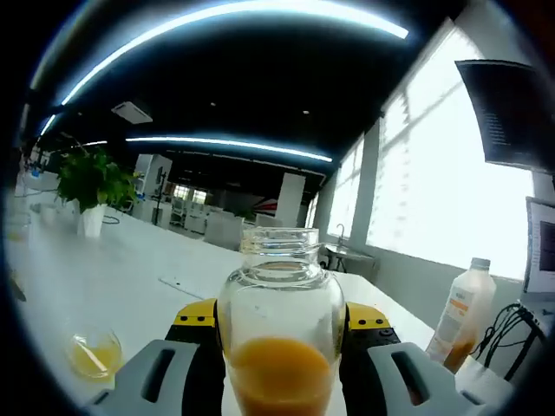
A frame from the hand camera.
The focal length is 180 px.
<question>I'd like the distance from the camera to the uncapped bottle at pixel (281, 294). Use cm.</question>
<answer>7.6 cm</answer>
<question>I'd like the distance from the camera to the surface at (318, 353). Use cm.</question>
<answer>6.7 cm</answer>
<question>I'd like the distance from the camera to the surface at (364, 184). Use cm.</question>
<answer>239.9 cm</answer>
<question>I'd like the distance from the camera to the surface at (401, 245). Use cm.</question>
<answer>123.2 cm</answer>
